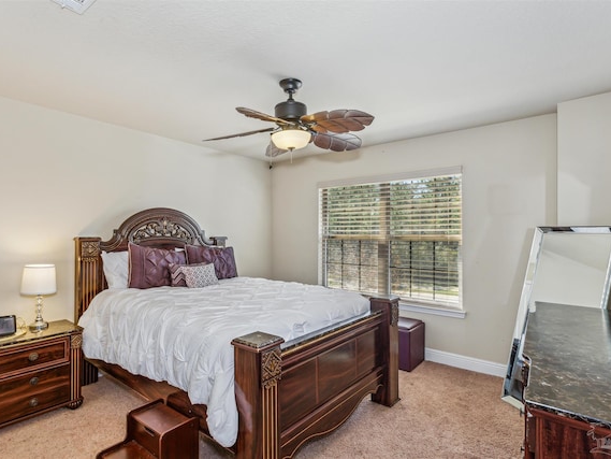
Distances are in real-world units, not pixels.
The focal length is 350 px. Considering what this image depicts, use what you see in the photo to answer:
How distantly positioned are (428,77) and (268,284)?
2.42m

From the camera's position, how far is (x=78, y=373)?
291cm

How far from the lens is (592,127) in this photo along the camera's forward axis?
2868 millimetres

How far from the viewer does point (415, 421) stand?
8.75 feet

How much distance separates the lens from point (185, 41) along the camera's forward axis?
6.76 ft

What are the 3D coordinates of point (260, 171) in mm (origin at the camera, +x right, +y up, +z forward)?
(-703, 904, 5384)

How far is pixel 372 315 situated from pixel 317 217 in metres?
2.38

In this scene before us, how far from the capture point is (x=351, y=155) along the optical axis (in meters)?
4.66

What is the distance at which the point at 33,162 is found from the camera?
10.3 ft

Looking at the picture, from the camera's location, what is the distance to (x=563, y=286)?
2.84m

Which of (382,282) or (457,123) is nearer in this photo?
(457,123)

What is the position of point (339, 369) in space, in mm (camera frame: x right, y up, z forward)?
(241, -977, 2419)

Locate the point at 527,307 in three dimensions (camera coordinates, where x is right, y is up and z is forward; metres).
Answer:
(1.90, -0.67, 2.96)

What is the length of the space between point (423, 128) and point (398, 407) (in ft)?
9.09

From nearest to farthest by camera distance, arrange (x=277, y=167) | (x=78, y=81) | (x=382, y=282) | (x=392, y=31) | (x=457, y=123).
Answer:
(x=392, y=31), (x=78, y=81), (x=457, y=123), (x=382, y=282), (x=277, y=167)

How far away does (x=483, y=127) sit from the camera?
3.67 meters

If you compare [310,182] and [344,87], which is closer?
[344,87]

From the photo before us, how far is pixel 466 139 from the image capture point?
377 cm

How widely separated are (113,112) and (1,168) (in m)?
1.03

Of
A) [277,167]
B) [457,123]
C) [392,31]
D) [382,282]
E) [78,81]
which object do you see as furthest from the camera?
[277,167]

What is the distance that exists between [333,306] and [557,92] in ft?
8.25

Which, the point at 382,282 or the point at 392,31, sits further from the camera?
the point at 382,282

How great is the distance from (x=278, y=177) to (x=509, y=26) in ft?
12.8
